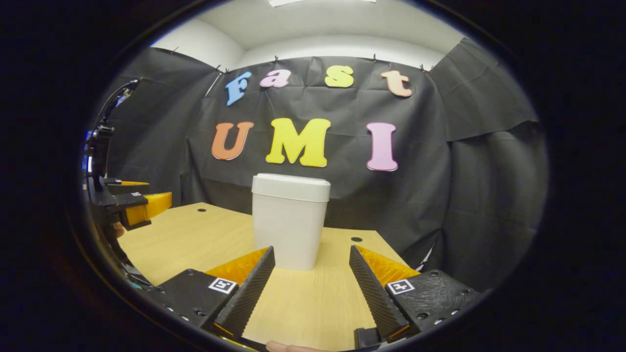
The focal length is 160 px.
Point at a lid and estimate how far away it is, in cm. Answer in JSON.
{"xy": [292, 187], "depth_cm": 35.3}
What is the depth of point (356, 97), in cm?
78.8
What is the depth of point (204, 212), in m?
0.714
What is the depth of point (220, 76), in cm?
87.2
